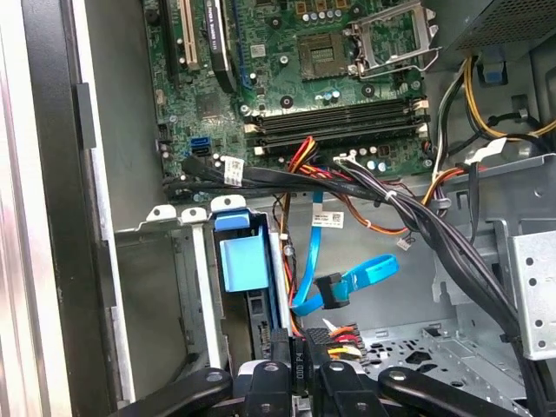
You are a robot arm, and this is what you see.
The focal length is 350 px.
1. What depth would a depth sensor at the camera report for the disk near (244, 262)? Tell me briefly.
Looks like 17.3 cm.
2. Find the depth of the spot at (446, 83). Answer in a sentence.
I'd say 31.9 cm.
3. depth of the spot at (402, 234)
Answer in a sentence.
I'd estimate 32.2 cm.
